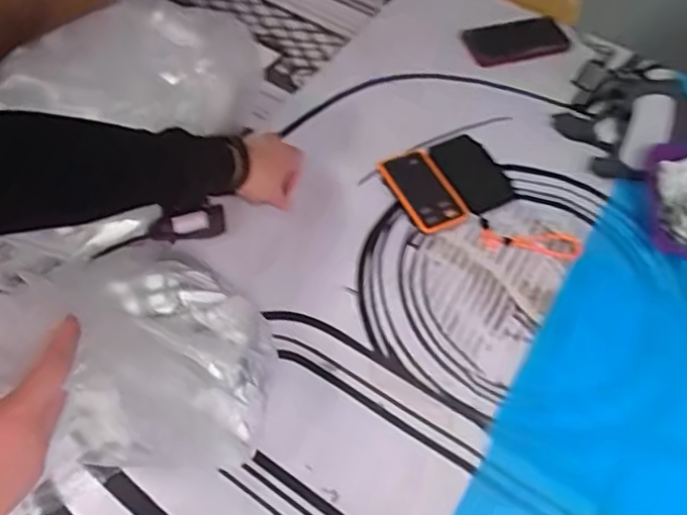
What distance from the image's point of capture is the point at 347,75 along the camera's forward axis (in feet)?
3.239

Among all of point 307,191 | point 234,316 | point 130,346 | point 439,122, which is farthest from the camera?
point 439,122

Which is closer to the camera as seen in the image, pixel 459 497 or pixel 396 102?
pixel 459 497

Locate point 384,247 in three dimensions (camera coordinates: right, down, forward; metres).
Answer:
(0.050, -0.012, 0.761)

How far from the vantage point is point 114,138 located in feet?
1.943

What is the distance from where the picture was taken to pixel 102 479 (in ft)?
1.864

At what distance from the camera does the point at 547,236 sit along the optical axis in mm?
768

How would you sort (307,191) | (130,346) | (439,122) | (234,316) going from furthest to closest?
(439,122), (307,191), (234,316), (130,346)

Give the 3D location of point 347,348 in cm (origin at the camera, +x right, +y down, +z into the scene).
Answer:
(0.4, 9.8, 66.1)

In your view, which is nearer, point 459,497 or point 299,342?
point 459,497

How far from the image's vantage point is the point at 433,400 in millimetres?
634

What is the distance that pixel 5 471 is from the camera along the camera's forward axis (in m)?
0.388

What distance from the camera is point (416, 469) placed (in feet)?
1.942

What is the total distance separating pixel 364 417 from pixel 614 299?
346 millimetres

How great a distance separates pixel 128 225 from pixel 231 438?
0.261m

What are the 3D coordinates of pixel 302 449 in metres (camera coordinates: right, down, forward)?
(-0.040, 0.186, 0.596)

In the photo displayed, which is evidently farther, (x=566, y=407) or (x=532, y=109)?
(x=532, y=109)

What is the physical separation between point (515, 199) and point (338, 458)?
0.427 meters

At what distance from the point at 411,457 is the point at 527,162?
1.614ft

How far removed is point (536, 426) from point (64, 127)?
0.556m

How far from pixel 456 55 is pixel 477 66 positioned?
94 mm

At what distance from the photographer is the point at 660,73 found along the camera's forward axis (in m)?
1.047

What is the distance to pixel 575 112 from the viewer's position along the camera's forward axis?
956 millimetres
